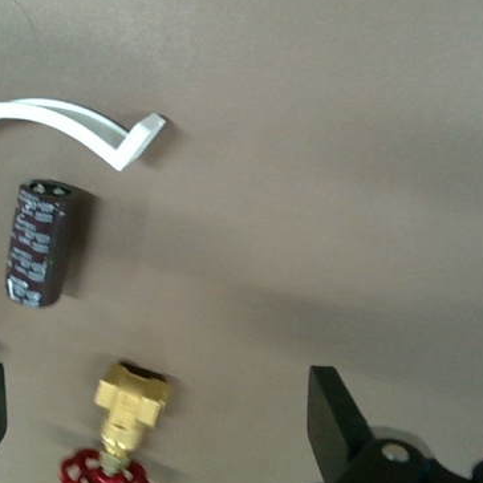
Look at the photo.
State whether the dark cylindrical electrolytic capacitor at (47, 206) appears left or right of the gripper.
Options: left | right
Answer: left
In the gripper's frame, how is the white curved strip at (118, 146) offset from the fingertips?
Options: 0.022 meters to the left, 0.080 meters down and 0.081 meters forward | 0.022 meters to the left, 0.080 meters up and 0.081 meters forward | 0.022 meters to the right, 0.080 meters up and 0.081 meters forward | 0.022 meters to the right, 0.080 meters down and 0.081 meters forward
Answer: 0.022 meters to the left, 0.080 meters up and 0.081 meters forward
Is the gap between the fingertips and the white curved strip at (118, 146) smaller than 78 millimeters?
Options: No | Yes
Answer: No
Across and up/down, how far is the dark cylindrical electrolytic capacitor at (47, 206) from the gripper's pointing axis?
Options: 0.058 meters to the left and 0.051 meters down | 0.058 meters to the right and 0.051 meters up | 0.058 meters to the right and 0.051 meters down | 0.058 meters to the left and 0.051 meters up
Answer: 0.058 meters to the left and 0.051 meters up
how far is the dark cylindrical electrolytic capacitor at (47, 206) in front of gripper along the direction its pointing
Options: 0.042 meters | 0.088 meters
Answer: 0.088 meters
